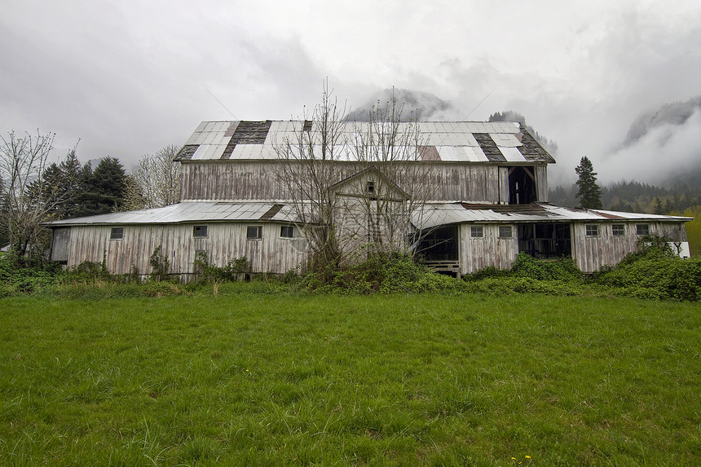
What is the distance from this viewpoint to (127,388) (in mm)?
5160

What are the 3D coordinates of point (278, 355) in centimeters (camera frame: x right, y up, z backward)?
(-131, -222, -661)

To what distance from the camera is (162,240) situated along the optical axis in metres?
20.0

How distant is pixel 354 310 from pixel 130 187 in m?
34.6

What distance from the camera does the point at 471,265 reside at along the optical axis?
19.2 meters

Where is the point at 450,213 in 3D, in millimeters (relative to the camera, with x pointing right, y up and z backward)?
(5997, 1224, -21875)

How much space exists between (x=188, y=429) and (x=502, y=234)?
18.5 meters

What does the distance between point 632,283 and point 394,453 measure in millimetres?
16722

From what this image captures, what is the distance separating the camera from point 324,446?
3.68m

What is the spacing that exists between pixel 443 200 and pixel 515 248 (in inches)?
282

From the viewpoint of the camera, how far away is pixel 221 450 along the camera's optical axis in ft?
11.8

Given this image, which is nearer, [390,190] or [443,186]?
[390,190]

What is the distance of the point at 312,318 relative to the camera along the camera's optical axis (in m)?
9.83

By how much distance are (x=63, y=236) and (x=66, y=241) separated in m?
0.40

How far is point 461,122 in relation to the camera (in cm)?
3053

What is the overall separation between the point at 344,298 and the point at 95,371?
8.17 metres

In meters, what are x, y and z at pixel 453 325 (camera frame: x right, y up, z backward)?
(2.46, -2.20, -8.68)

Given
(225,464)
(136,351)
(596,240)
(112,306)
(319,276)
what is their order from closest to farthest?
(225,464) → (136,351) → (112,306) → (319,276) → (596,240)

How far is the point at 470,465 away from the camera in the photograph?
3.44m

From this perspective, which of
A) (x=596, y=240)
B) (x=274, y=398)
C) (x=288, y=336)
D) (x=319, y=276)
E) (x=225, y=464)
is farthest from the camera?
(x=596, y=240)

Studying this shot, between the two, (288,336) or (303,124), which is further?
(303,124)

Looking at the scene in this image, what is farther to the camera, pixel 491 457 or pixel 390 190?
pixel 390 190

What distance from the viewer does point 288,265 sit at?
19.1 metres
